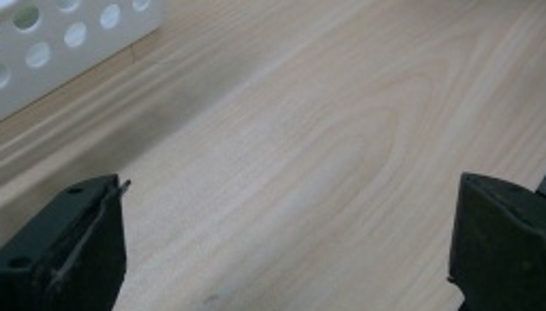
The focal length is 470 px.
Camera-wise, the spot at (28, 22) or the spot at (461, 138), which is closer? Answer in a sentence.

It's the spot at (28, 22).

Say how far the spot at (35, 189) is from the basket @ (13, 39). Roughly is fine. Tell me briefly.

About 5 centimetres.

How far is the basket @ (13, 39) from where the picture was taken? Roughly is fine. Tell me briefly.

Estimated at 14 centimetres.

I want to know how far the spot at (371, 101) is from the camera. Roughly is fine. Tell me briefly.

Approximately 20 centimetres.

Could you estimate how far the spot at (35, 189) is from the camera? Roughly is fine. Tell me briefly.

About 15 centimetres from the camera.

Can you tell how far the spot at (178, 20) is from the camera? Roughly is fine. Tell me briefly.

Close to 20 centimetres.

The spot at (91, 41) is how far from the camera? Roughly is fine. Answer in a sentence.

That's 17 centimetres.

